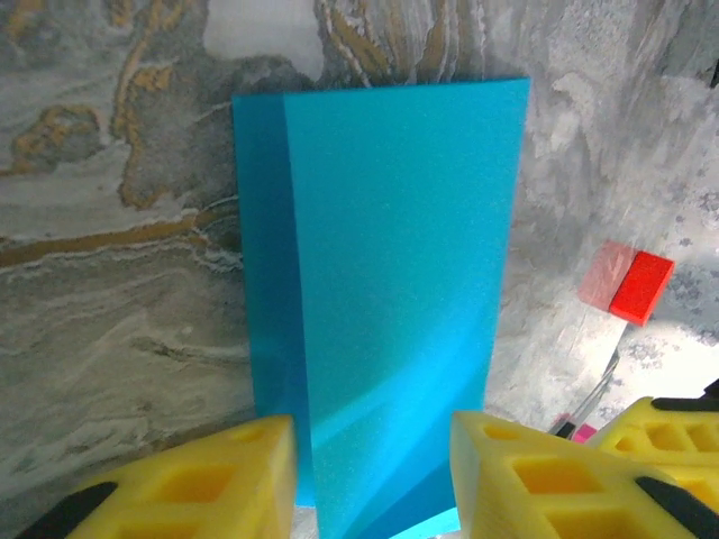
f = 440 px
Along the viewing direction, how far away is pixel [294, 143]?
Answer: Roughly 6 centimetres.
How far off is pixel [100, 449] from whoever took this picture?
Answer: Roughly 7 centimetres.
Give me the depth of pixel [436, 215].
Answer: Roughly 10 centimetres.
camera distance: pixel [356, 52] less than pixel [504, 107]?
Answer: Yep.
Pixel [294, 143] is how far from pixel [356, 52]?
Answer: Roughly 3 centimetres.
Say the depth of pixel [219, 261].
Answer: Roughly 7 centimetres.
